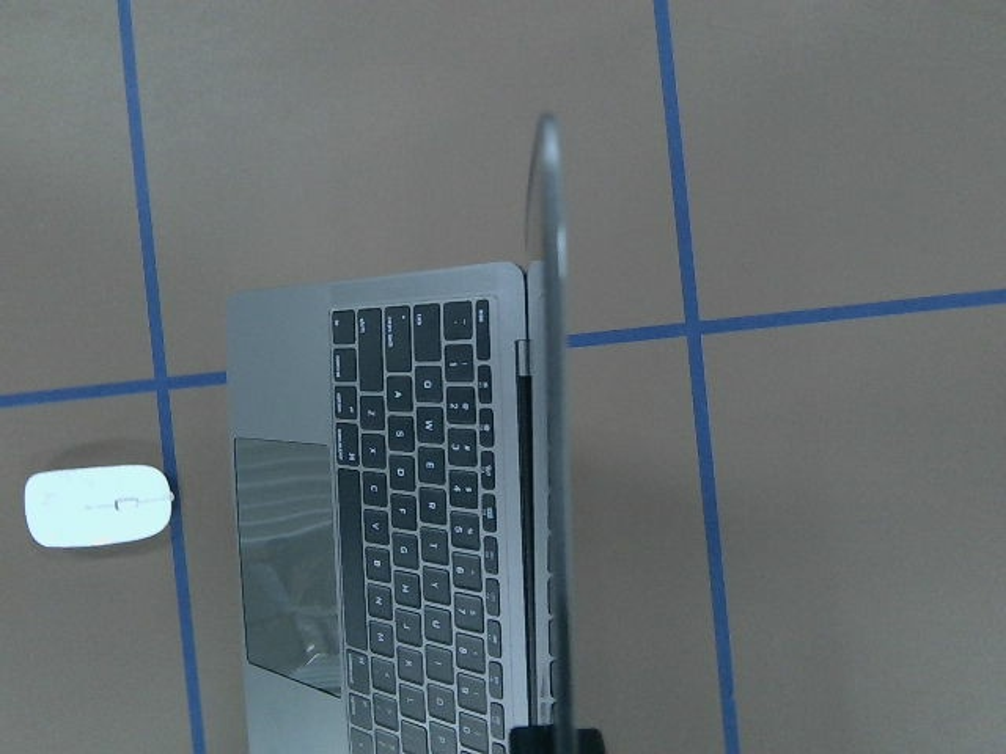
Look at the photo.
Question: Does the mouse appear somewhere other than left of the photo's centre?
Answer: No.

Question: To check whether a tray fits between them, you run a ruler from the mouse toward the laptop. Which way in the picture does it point, right or left?
Answer: Right.

Question: If the mouse and the laptop were towed in a line straight toward the camera, would the laptop be in front?
Answer: Yes.

